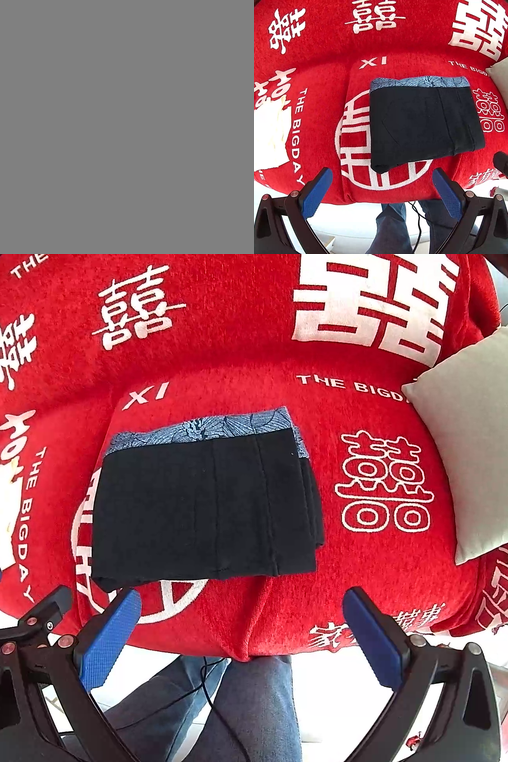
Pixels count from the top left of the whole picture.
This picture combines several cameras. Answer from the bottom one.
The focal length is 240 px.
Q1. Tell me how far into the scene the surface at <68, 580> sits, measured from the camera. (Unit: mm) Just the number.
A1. 294

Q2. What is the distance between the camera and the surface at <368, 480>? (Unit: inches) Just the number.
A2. 12.8

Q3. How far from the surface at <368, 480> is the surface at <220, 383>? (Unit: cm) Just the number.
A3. 29.2

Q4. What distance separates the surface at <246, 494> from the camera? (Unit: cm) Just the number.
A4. 25.6

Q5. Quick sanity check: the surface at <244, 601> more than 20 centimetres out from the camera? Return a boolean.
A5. true

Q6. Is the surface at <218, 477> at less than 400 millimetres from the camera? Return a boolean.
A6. true

